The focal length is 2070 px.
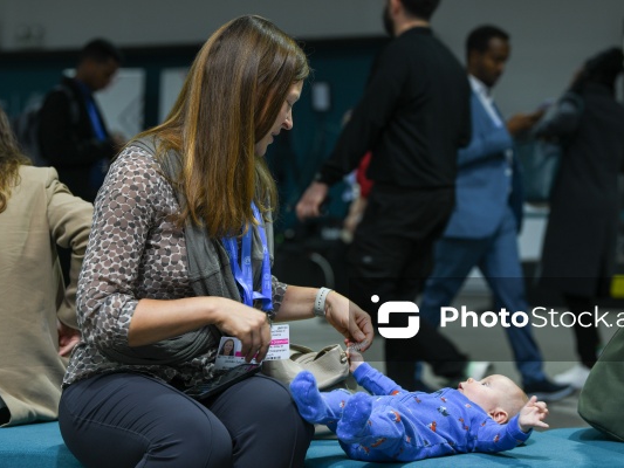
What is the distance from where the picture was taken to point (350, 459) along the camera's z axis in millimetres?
4829

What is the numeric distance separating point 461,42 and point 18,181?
15856 millimetres

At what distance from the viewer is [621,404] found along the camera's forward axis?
5.15m

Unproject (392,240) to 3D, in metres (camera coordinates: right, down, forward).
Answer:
(0.32, 0.03, 8.14)

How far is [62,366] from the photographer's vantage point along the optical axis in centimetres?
555

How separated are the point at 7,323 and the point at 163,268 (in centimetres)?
120

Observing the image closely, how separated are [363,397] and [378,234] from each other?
12.8ft

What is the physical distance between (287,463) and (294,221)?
50.9 ft

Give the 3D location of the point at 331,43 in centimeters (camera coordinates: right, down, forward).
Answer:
(20, -193, 2102)

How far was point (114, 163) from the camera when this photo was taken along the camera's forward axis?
4.34 metres

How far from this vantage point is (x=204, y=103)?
435cm

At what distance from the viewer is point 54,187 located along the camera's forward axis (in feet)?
18.0

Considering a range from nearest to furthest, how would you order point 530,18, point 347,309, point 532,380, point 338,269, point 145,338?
point 145,338 < point 347,309 < point 532,380 < point 338,269 < point 530,18

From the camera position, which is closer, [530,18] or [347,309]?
[347,309]

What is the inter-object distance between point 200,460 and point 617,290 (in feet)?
39.6

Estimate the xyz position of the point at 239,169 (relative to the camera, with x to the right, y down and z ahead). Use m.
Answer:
(-0.15, -0.14, 4.36)

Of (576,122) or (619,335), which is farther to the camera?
(576,122)

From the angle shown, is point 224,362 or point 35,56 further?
point 35,56

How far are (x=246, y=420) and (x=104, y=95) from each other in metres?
17.5

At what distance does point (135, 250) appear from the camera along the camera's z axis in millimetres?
4155

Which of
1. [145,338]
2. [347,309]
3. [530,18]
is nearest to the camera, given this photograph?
[145,338]

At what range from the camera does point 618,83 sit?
20.2 m

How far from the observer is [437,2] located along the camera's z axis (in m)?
8.57
